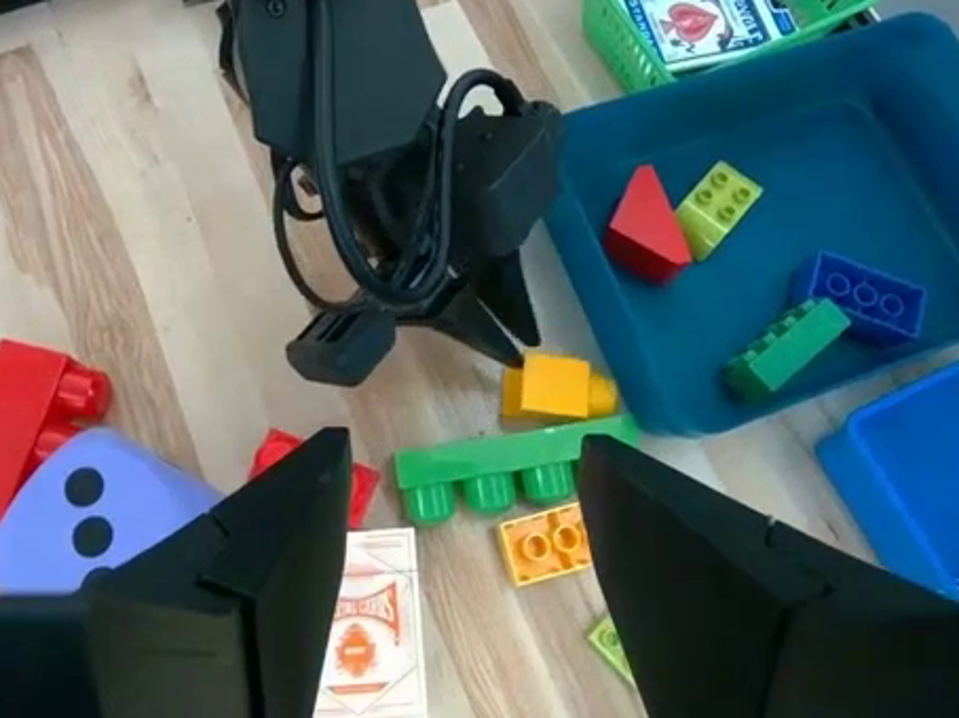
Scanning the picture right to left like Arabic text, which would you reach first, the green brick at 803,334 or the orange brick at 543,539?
the green brick
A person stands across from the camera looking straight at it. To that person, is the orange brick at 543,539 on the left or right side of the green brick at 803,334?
right
